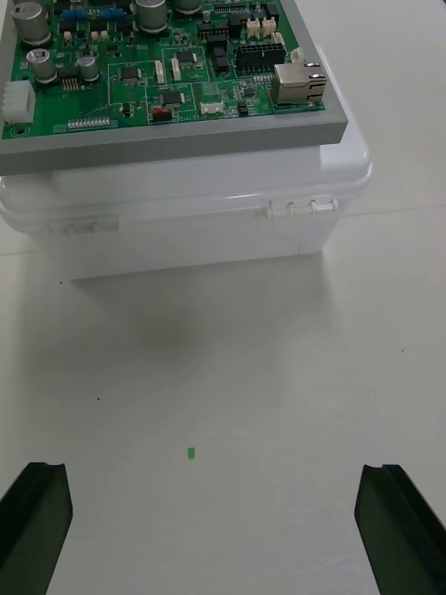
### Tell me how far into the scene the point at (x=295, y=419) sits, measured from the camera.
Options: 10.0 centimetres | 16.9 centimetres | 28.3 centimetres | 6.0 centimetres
28.3 centimetres

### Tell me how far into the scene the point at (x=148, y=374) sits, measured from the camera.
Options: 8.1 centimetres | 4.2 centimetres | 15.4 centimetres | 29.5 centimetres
29.5 centimetres

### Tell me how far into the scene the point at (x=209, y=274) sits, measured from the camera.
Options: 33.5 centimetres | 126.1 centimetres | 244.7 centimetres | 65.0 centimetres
33.5 centimetres

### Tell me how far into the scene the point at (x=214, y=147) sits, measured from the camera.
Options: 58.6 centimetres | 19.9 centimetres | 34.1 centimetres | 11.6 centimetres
19.9 centimetres

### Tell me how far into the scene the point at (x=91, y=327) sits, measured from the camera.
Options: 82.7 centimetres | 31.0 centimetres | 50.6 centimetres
31.0 centimetres

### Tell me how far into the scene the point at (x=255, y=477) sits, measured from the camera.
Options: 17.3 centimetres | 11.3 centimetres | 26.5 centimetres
26.5 centimetres

